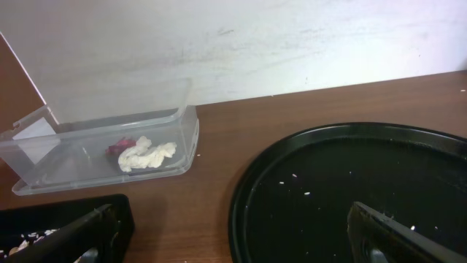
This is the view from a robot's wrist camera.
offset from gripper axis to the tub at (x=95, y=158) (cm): 23 to the left; 14 down
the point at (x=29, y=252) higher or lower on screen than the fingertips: lower
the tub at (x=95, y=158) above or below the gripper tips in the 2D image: above
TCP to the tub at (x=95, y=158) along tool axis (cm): 26
